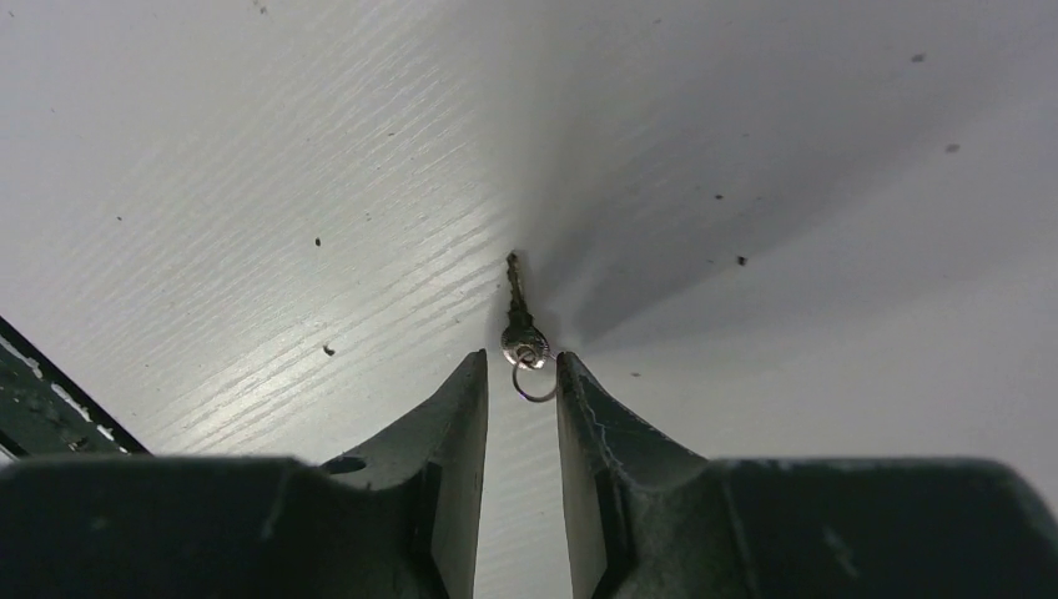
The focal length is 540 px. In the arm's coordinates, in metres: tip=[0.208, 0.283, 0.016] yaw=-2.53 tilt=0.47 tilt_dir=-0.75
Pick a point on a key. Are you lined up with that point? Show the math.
Key: at (523, 342)
Spot straight below the gripper: (523, 347)
Error right in the image: about 0.000 m
Error up in the image: about 0.002 m
Image right, in the arm's axes = (cos(yaw), sin(yaw)) = (cos(-2.53), sin(-2.53)) = (-0.819, -0.574)
Image up, in the arm's axes = (-sin(yaw), cos(yaw)) = (0.574, -0.819)
Move = error right * image right + error up * image up = 0.000 * (-0.819, -0.574) + 0.002 * (0.574, -0.819) = (0.001, -0.002) m
New position = tip + move = (0.208, 0.283) + (0.001, -0.002) = (0.209, 0.281) m
Length of the move = sqrt(0.001^2 + (-0.002)^2) = 0.002 m
Lined up (within 0.02 m)? 0.002 < 0.02, so yes
